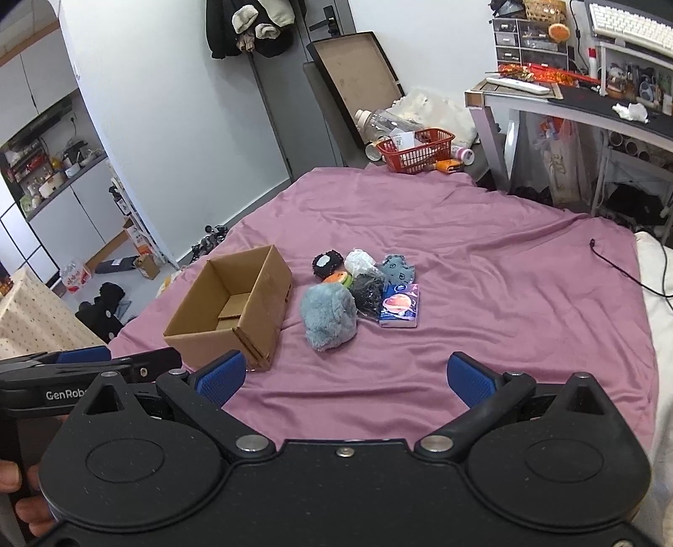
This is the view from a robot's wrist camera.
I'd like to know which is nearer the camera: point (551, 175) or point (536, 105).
point (536, 105)
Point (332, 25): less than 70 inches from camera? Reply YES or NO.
YES.
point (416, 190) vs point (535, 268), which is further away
point (416, 190)
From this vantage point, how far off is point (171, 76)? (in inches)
45.1
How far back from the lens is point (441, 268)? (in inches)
18.5
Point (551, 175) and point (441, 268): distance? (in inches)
24.3
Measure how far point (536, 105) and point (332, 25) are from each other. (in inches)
39.1
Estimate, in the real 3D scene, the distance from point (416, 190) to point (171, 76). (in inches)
54.2
